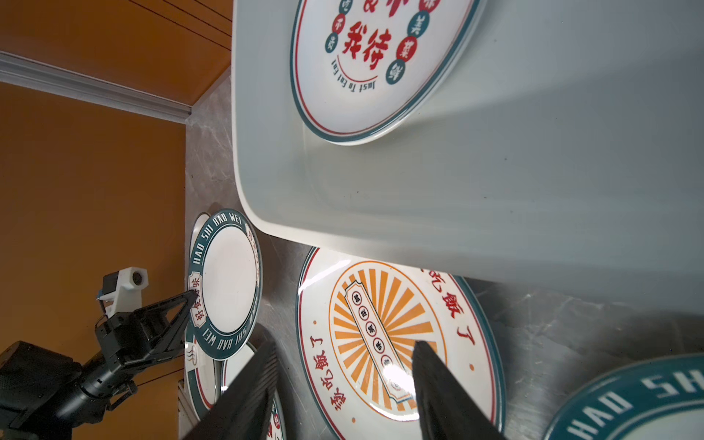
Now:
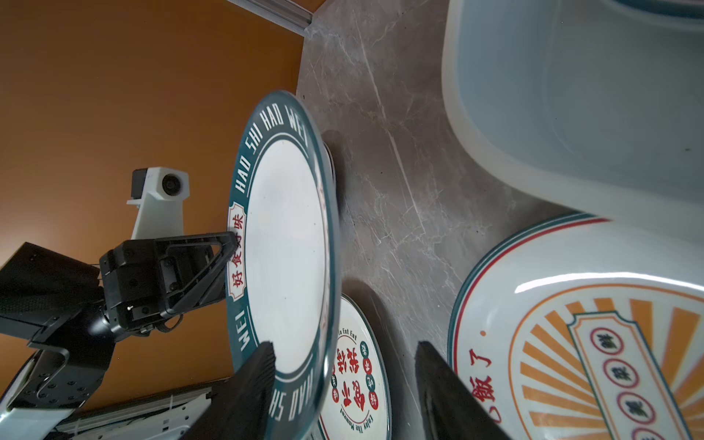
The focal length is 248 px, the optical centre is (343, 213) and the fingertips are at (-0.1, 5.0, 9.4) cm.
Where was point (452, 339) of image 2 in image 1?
[299, 335]
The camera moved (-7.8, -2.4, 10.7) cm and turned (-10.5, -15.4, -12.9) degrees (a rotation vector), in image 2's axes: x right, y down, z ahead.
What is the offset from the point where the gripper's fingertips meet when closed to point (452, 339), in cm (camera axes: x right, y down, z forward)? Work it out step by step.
Match in image 1: (299, 335)
Lens distortion: small
With the camera's turn undone = (299, 335) rotated by (10.5, 15.4, 12.9) degrees = (347, 276)
Disparity in x = 347 - 452 = -105 px
Pixels from centre = 347 - 343 = 4 px
Depth = (focal length * move right - pixels from centre * move ahead) / disparity = (248 * (-7.8) - 4 * 10.7) / (-105) = (-1934.4 - 42.8) / (-105) = -1977.2 / (-105) = 18.8 cm
Right of the camera ~ 8.3 cm
Down from the camera ~ 9.0 cm
Offset = (right, down, depth) - fingertips = (8.3, 9.0, 18.8) - (-0.1, 5.0, 9.4) = (8.4, 4.0, 9.4) cm
Between the fingers? no
